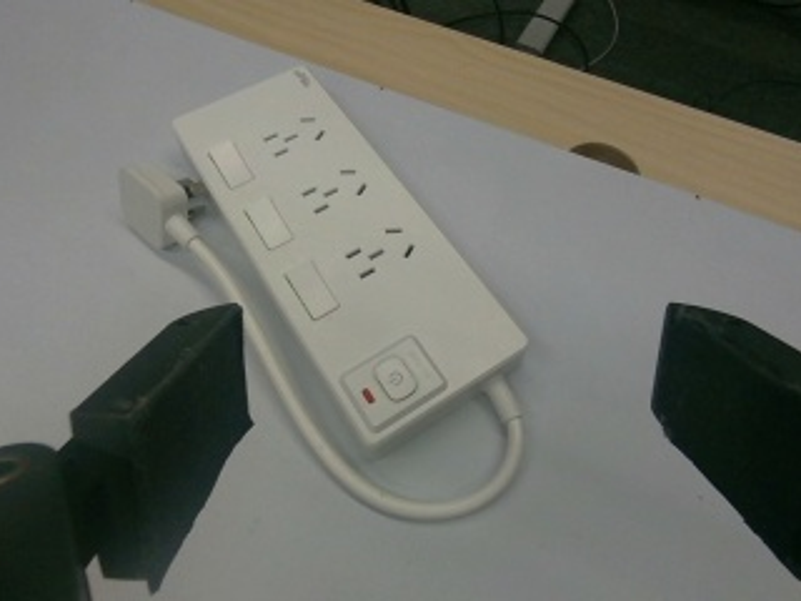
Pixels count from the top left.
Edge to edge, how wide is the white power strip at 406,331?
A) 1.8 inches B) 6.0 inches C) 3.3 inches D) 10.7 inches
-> C)
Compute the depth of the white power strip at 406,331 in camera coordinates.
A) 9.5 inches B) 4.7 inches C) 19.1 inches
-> A)
